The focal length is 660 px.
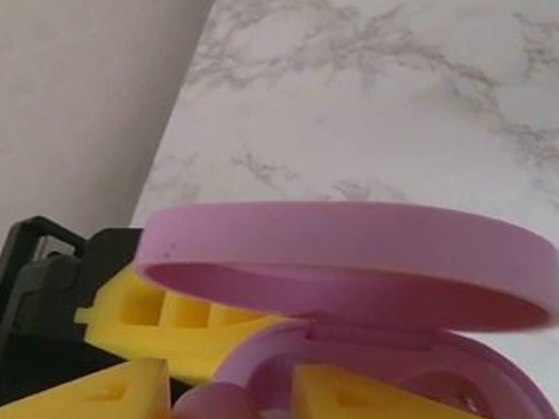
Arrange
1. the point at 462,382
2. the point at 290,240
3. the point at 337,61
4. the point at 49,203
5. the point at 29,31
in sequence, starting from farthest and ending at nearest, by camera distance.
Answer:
1. the point at 49,203
2. the point at 29,31
3. the point at 337,61
4. the point at 462,382
5. the point at 290,240

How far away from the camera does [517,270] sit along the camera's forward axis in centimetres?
7.6

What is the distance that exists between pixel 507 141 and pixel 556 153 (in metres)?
0.034

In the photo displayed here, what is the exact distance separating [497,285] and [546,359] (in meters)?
0.348

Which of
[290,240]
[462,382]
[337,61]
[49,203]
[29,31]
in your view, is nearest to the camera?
[290,240]

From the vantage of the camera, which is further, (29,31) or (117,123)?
(117,123)

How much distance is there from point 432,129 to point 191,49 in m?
0.433

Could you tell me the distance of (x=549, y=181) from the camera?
1.358 ft

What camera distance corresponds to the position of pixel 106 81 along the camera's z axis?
0.752 meters

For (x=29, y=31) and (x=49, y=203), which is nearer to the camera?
(x=29, y=31)

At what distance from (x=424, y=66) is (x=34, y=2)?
1.414ft

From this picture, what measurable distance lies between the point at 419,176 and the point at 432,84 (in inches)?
2.89

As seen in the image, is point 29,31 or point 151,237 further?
point 29,31

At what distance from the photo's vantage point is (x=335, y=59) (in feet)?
1.901

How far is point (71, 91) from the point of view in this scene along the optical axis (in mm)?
725

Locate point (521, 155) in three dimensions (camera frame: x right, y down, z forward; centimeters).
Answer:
(15.5, -3.6, 43.2)

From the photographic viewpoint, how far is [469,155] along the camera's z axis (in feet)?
1.504

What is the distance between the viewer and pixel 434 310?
0.355 feet

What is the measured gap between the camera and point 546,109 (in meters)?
0.428

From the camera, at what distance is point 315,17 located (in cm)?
61.7

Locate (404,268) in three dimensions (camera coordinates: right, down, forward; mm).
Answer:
(13, 6, 71)

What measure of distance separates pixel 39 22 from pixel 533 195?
53.4 cm

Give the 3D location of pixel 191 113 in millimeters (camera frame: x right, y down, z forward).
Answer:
(-98, -107, 718)
